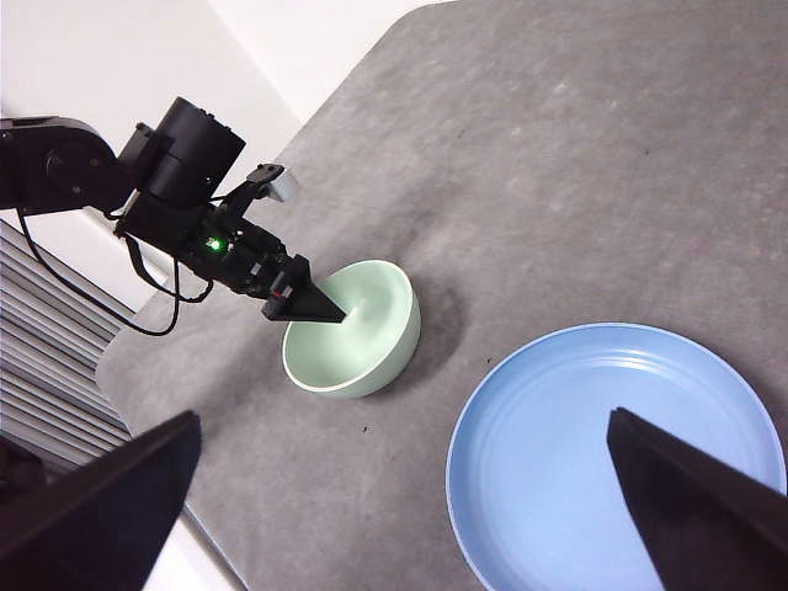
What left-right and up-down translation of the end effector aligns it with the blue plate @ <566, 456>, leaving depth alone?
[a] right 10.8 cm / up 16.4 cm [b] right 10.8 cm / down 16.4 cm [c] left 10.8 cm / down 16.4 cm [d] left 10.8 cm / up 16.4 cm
b
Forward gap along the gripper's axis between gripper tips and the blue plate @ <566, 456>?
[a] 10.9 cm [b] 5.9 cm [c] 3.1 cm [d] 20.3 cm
d
